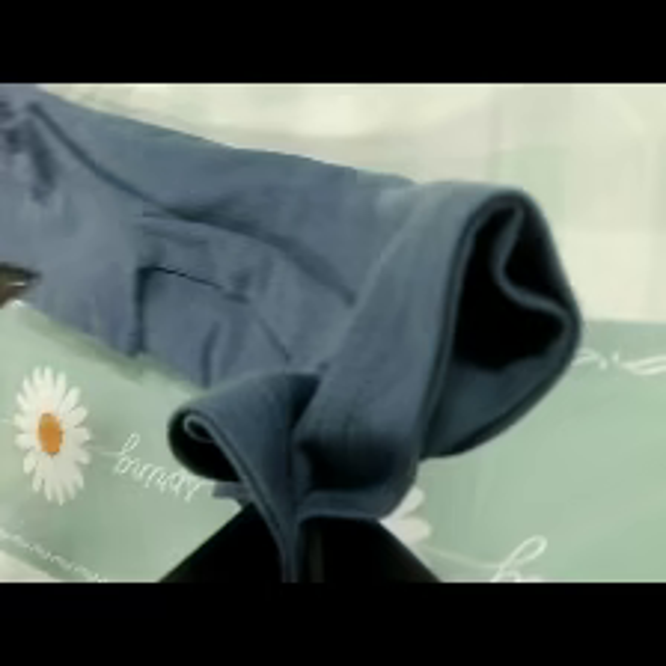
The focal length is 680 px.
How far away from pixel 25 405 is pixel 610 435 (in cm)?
50.3

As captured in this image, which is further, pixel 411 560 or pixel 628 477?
pixel 628 477

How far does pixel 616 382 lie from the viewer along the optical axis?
12.28 inches

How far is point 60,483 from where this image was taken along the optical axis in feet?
1.995

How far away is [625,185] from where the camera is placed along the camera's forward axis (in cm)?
30.2

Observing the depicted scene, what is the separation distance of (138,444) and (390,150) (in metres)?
0.297

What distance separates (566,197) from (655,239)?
44mm

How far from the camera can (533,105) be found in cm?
32.2

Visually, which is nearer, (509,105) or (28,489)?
(509,105)

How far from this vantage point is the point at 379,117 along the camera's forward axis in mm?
375

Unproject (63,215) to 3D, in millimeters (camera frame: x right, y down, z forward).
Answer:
(-175, -120, 530)

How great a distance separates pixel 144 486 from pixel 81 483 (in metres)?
0.086

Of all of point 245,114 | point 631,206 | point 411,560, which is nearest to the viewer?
point 411,560

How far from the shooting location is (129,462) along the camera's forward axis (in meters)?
0.543

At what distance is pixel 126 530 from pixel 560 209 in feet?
1.329

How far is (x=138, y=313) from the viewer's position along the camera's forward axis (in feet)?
1.641

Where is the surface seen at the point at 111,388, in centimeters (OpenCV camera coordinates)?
(-14.5, 1.5, 55.5)

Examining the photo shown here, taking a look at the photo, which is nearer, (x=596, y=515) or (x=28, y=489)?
(x=596, y=515)

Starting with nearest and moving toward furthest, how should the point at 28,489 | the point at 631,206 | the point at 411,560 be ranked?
the point at 411,560 < the point at 631,206 < the point at 28,489

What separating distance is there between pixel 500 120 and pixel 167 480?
1.102ft

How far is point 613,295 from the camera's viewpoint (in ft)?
1.019

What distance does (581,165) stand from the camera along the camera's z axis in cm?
31.2

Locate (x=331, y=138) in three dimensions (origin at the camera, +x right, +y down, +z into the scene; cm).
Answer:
(2.5, -13.5, 39.6)
